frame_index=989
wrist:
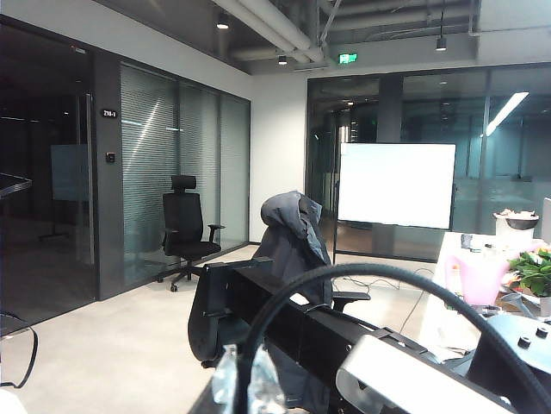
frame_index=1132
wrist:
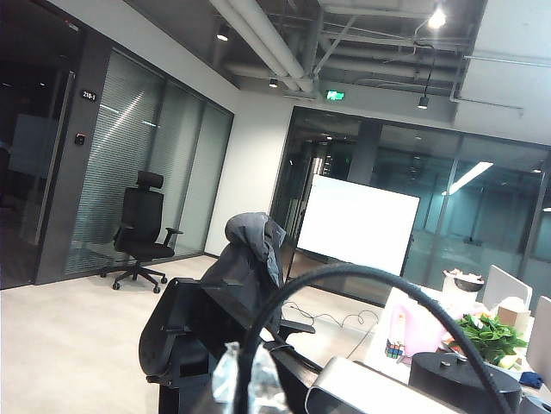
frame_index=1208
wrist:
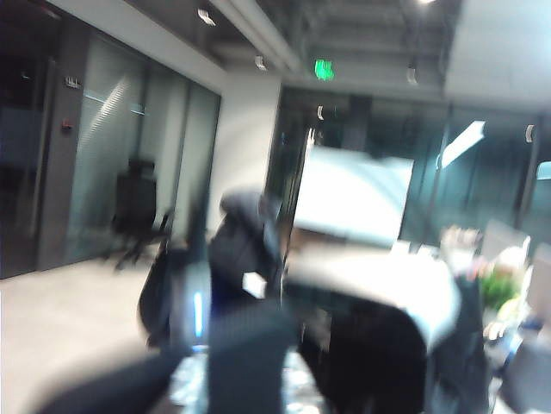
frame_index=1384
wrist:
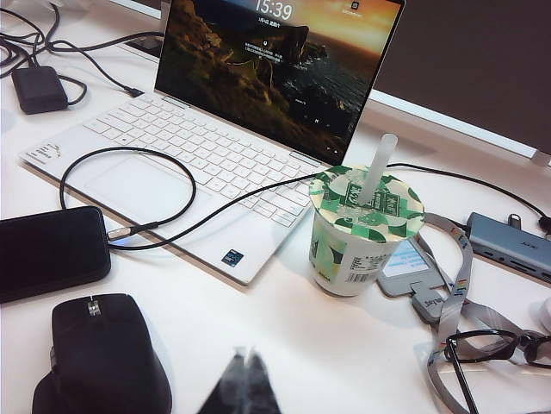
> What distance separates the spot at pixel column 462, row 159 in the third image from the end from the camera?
4.27 metres
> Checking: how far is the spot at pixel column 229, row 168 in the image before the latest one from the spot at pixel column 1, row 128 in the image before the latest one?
1.45 metres
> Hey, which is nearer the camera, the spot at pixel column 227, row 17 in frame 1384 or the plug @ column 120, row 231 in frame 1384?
the plug @ column 120, row 231 in frame 1384
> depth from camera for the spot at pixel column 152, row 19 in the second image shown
3.43 metres
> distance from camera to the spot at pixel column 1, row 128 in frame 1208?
2.04 metres
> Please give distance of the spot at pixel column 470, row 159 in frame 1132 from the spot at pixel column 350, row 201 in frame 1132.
2.00 metres
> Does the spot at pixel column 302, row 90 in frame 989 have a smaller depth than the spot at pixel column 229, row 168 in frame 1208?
no
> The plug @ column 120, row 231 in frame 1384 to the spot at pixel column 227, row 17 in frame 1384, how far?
0.31 metres
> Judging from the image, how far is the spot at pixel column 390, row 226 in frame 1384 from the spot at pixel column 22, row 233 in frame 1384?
0.31 metres
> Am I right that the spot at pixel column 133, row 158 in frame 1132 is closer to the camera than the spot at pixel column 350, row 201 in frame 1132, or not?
no
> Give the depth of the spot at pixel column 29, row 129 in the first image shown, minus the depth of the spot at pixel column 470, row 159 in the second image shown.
-1.02 metres
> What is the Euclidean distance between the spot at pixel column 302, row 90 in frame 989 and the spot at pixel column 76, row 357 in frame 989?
3.66 metres
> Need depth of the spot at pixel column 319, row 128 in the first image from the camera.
4.93 metres
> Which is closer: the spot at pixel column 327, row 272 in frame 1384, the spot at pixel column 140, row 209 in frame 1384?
the spot at pixel column 327, row 272 in frame 1384
